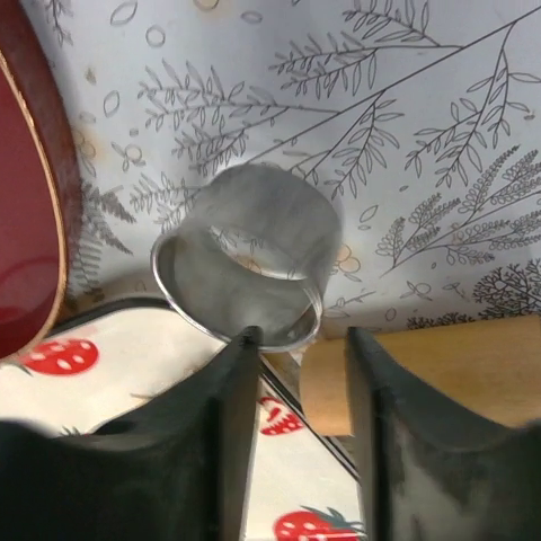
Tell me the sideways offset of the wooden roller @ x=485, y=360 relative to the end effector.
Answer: Right: 0.063 m
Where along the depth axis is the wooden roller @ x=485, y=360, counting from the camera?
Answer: 0.169 m
